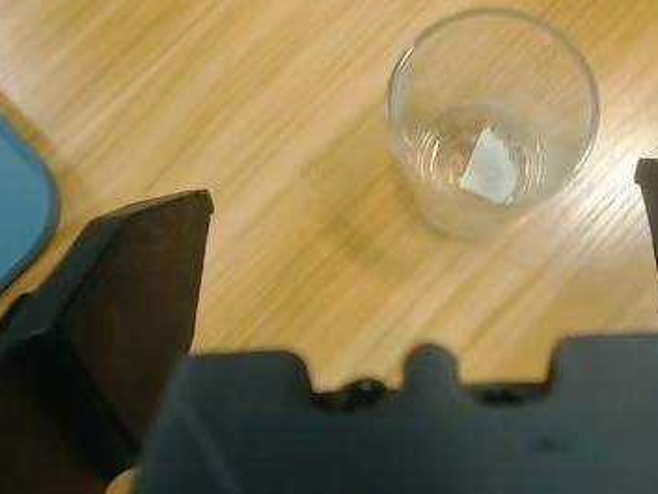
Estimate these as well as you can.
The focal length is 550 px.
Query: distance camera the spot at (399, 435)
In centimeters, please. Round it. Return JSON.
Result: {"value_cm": 5}
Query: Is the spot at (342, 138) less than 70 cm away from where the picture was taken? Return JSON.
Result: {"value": true}
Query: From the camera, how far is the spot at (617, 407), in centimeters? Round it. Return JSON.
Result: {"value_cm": 5}
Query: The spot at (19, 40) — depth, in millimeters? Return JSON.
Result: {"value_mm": 315}
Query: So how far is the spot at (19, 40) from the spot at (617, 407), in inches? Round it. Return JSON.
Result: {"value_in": 14}
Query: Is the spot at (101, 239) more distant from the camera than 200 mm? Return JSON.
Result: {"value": false}
